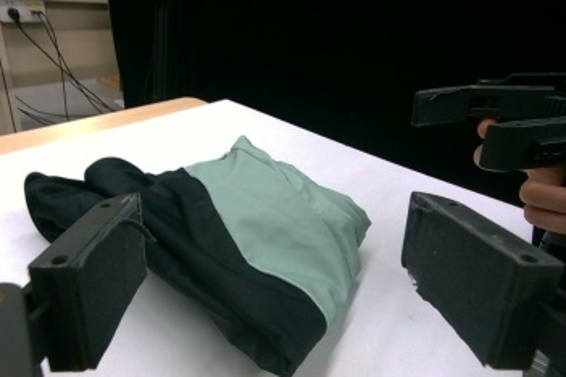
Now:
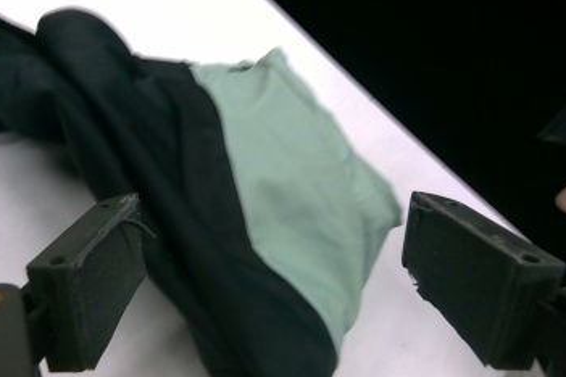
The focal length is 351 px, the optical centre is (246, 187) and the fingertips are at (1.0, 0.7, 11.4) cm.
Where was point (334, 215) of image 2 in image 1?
[302, 227]
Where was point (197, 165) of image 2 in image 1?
[198, 223]
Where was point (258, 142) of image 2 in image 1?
[236, 197]
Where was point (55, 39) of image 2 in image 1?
[95, 178]
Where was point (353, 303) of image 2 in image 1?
[340, 285]
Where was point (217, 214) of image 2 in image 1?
[218, 248]
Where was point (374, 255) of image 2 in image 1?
[352, 249]
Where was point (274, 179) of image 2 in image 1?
[251, 216]
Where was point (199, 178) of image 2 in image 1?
[200, 231]
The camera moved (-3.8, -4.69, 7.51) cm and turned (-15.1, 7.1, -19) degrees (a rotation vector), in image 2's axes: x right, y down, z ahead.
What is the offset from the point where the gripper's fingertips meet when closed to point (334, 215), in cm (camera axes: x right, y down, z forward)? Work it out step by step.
Match in image 1: (302, 227)
Lens distortion: small
Without the rotation = (302, 227) rotated by (15.1, -7.1, 19) degrees = (258, 144)
Disparity in x = 258 - 334 = -76 px
Pixels from centre = 258 - 246 = 12 px
Depth = (focal length × move right - pixels from centre × move ahead) / disparity = (351 × (-3.8) - 12 × 7.51) / (-76) = (-1333.8 - 90.12) / (-76) = -1423.92 / (-76) = 18.7 cm
Right of the camera = (x - centre x) × depth / focal length = (334 - 246) × 18.7 / 351 = 4.7 cm
Down from the camera = (y - centre y) × depth / focal length = (215 - 187) × 18.7 / 351 = 1.5 cm
From the fingertips = (right, down, depth) - fingertips = (4.7, 1.5, 18.7) - (1.0, 0.7, 11.4) = (3.7, 0.8, 7.3) cm
Between the fingers? no
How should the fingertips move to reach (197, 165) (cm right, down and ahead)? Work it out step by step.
Match in image 1: (198, 223)
Lens distortion: small
Without the rotation = (198, 223) rotated by (15.1, -7.1, 19) degrees = (158, 105)
Disparity in y = 105 - 165 = -60 px
Pixels from centre = 105 - 187 = -82 px
Depth = (focal length × move down - pixels from centre × move ahead) / disparity = (351 × (-4.69) - (-82) × 7.51) / (-60) = (-1646.19 - (-615.82)) / (-60) = -1030.37 / (-60) = 17.2 cm
Right of the camera = (x - centre x) × depth / focal length = (197 - 246) × 17.2 / 351 = -2.4 cm
Down from the camera = (y - centre y) × depth / focal length = (165 - 187) × 17.2 / 351 = -1.1 cm
From the fingertips = (right, down, depth) - fingertips = (-2.4, -1.1, 17.2) - (1.0, 0.7, 11.4) = (-3.4, -1.8, 5.8) cm
Between the fingers? no
